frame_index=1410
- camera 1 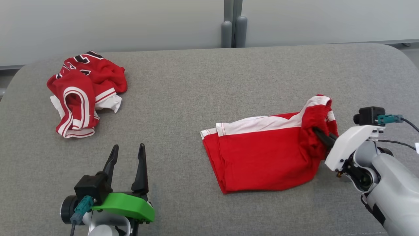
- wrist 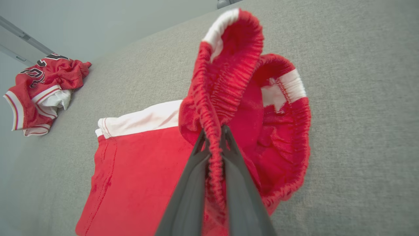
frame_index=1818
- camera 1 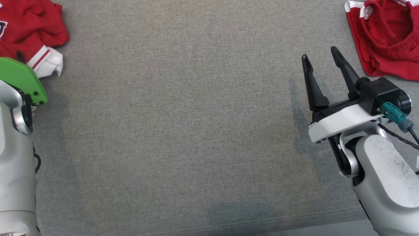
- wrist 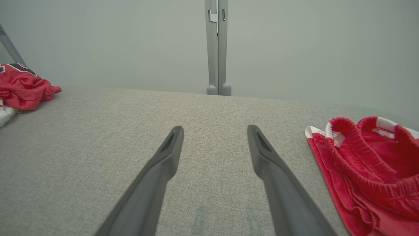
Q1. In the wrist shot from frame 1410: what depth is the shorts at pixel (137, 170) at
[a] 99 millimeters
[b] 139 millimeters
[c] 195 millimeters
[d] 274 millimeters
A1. c

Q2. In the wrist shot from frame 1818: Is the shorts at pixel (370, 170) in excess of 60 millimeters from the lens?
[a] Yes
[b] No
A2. a

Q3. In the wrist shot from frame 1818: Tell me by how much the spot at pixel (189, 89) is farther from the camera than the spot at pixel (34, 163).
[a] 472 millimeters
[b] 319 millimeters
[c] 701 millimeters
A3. a

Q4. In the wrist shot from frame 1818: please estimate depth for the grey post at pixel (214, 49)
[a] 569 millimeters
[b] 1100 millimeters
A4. a

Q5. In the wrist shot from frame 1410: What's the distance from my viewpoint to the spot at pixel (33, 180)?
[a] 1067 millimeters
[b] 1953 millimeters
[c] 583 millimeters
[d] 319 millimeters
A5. d

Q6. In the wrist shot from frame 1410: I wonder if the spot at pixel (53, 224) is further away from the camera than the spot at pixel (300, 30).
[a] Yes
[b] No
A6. a

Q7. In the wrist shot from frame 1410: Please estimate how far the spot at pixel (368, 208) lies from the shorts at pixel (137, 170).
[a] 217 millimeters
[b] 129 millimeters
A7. a

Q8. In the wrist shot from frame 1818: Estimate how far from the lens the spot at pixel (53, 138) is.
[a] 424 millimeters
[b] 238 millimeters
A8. b

